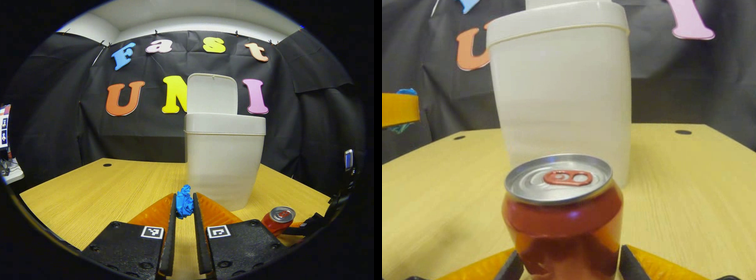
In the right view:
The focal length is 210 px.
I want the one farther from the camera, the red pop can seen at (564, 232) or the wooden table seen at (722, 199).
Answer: the wooden table
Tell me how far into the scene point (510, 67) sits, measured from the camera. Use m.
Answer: 0.241 m
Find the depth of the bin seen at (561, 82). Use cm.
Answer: 23.9 cm
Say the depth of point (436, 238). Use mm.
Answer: 179 mm
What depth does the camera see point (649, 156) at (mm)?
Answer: 387 mm
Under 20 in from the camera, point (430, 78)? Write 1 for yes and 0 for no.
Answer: 0
